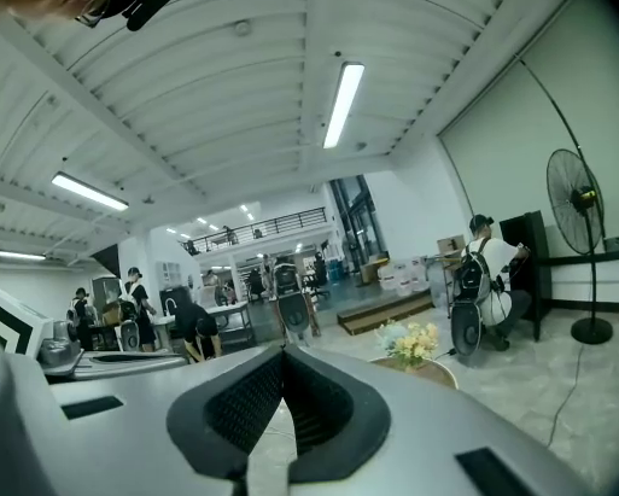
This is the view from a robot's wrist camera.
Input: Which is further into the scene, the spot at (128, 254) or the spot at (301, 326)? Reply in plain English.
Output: Between the spot at (128, 254) and the spot at (301, 326), the greater distance from the camera belongs to the spot at (128, 254).
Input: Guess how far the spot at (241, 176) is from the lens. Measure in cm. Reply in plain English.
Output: In camera coordinates, the spot at (241, 176) has a depth of 278 cm.
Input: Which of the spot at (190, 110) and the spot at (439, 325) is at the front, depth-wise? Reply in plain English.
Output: Weighing the spot at (190, 110) against the spot at (439, 325) for camera distance, the nearer is the spot at (190, 110).
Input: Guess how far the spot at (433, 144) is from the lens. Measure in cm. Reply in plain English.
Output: From where the picture was taken, the spot at (433, 144) is about 238 cm away.
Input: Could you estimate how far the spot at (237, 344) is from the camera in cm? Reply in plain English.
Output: The z-distance from the camera to the spot at (237, 344) is 253 cm.
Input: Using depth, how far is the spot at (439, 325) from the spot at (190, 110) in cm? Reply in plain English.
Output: The real-world distance between the spot at (439, 325) and the spot at (190, 110) is approximately 362 cm.
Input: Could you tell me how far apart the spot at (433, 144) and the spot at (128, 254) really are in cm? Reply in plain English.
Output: The straight-line distance between the spot at (433, 144) and the spot at (128, 254) is 594 cm.
